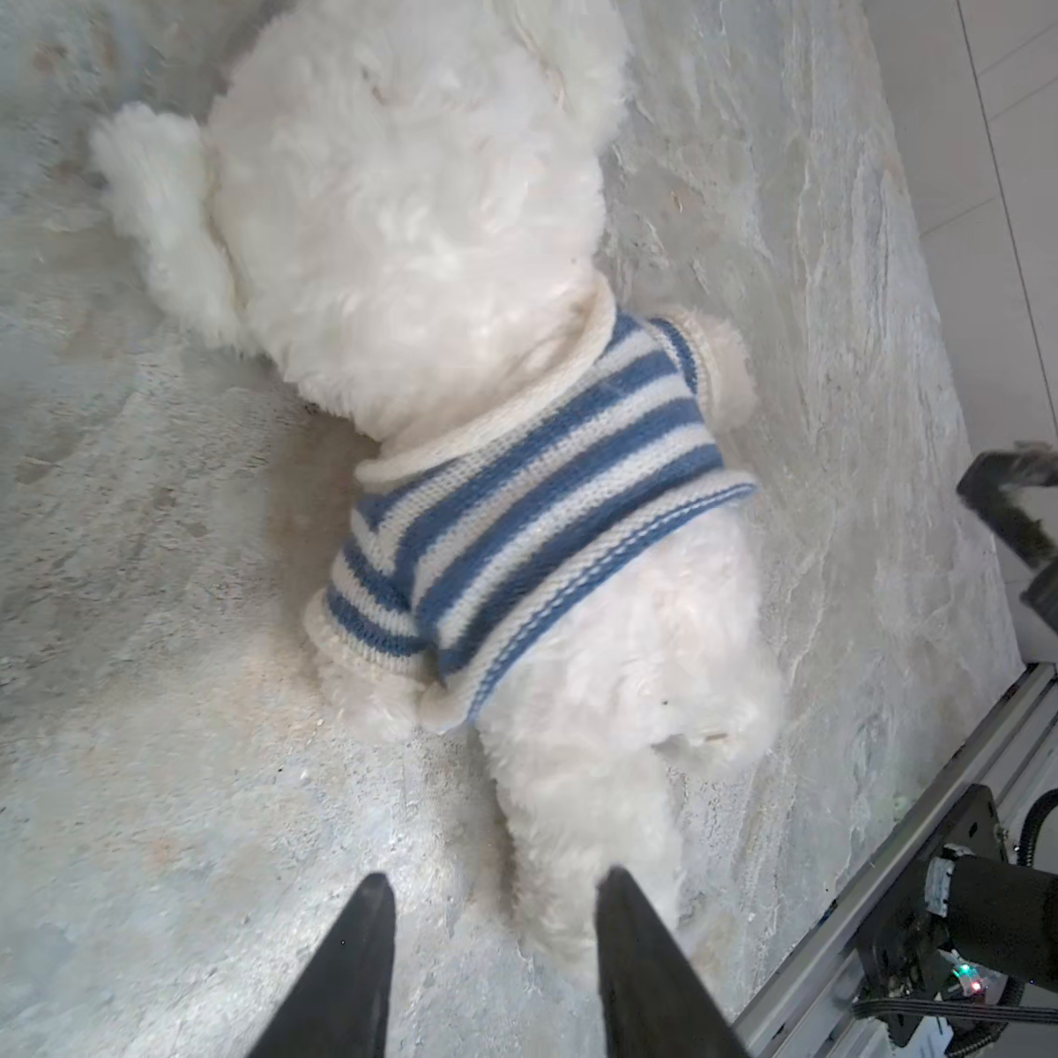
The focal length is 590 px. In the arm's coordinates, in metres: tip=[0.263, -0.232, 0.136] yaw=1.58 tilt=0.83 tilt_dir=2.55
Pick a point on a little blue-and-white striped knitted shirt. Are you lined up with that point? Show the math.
Little blue-and-white striped knitted shirt: at (480, 545)
Where the gripper would land if it went straight down: (288, 788)
Offset right in the image ≈ 0.026 m
Offset up in the image ≈ 0.067 m
Image right, in the arm's axes = (cos(yaw), sin(yaw)) = (cos(1.58), sin(1.58)) = (-0.009, 1.000)
Image up, in the arm's axes = (-sin(yaw), cos(yaw)) = (-1.000, -0.009)
Move = offset right * image right + offset up * image up = 0.026 * (-0.009, 1.000) + 0.067 * (-1.000, -0.009) = (-0.067, 0.025) m
Goal = tip + move = (0.263, -0.232) + (-0.067, 0.025) = (0.196, -0.207) m
Distance to move = sqrt((-0.067)^2 + 0.025^2) = 0.072 m
Lined up (within 0.02 m)? 0.072 >= 0.02, so no
